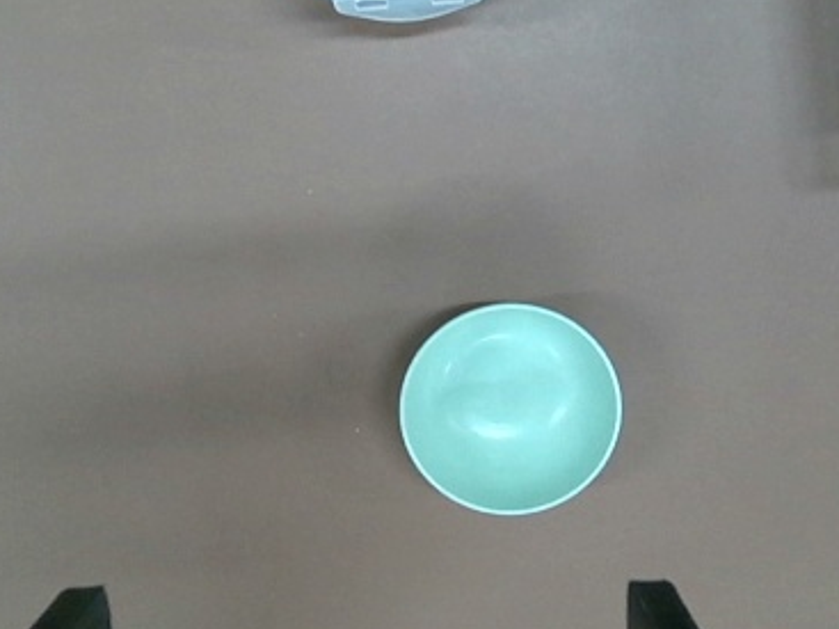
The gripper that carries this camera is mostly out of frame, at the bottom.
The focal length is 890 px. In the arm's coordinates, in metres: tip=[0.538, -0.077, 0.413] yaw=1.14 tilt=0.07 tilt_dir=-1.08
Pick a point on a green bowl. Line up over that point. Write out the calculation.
Green bowl: at (510, 394)
Going straight down, the gripper lands at: (433, 258)
Offset right in the picture ≈ 0.050 m
Offset up in the picture ≈ -0.090 m
Picture right, in the arm's axes = (cos(yaw), sin(yaw)) = (cos(1.14), sin(1.14)) = (0.418, 0.909)
Picture up, in the arm's axes = (-sin(yaw), cos(yaw)) = (-0.909, 0.418)
Move = offset right · picture right + offset up · picture up = 0.050 · (0.418, 0.909) + (-0.090) · (-0.909, 0.418) = (0.103, 0.008) m
Target = tip + move = (0.538, -0.077) + (0.103, 0.008) = (0.641, -0.069) m
Distance to move = √(0.103² + 0.008²) = 0.103 m
Lined up already (within 0.02 m)? 0.103 ≥ 0.02, so no
